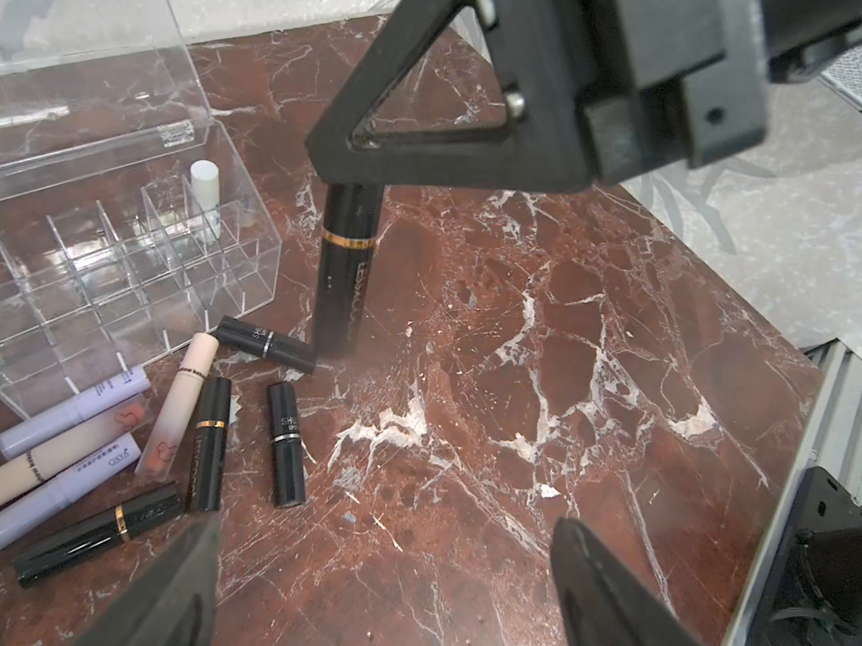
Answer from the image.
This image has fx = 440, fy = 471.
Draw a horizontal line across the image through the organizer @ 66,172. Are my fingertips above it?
No.

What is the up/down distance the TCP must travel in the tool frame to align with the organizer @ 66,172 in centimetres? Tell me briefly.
2.7 cm up relative to the gripper axis.

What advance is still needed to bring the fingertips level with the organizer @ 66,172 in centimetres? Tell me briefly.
Estimated 21.0 cm.

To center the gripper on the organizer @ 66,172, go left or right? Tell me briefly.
Left!

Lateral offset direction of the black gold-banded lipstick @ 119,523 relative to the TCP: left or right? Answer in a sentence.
For the black gold-banded lipstick @ 119,523, it's left.

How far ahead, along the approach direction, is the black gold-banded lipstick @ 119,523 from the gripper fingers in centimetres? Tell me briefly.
About 10.2 cm.

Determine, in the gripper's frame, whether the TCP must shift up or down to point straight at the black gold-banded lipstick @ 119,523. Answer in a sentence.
Move down.

